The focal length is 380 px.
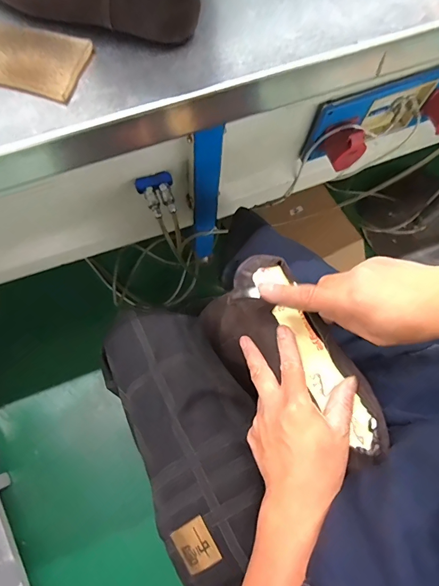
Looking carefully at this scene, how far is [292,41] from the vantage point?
39.7 centimetres

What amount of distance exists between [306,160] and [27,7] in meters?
0.602

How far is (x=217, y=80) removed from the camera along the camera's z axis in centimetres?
37.2

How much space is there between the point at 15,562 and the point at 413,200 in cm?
131.5

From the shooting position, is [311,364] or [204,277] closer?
[311,364]

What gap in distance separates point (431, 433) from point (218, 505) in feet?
0.707

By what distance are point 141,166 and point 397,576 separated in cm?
67.8

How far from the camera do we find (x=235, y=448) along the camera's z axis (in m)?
0.425

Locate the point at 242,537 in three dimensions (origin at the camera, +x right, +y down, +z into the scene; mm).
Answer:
(23, 244, 376)

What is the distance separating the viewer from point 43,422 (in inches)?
36.63

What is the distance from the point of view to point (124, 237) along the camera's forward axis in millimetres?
815

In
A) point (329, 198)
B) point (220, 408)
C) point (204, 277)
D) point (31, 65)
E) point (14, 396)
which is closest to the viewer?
point (31, 65)

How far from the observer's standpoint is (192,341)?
0.495 m

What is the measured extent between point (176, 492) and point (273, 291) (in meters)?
0.248

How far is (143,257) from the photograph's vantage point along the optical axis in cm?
103.7

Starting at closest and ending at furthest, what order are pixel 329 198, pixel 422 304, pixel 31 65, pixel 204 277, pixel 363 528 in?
pixel 363 528, pixel 422 304, pixel 31 65, pixel 204 277, pixel 329 198

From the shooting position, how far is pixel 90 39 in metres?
0.379

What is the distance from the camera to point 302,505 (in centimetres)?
31.6

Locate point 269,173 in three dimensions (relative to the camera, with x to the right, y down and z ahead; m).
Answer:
(0.108, -0.258, 0.854)

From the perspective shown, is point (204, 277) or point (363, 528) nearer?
point (363, 528)

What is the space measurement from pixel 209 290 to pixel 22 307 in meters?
0.568

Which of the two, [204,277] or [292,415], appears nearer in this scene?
[292,415]

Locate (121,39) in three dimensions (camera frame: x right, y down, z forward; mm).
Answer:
(-97, -246, 382)
